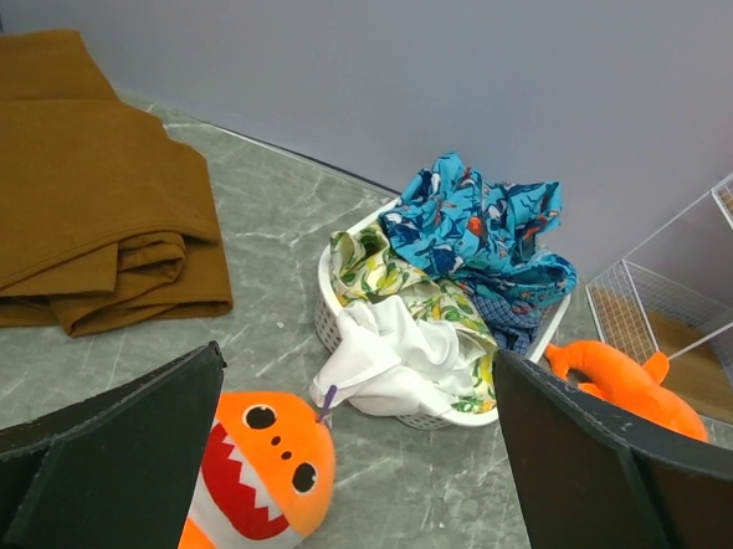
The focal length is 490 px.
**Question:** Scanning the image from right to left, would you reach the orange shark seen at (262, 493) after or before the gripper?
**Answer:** After.

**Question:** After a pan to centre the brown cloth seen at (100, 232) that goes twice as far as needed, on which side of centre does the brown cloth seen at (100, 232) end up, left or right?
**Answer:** Right.

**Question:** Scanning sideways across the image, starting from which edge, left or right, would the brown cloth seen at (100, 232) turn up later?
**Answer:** Right.

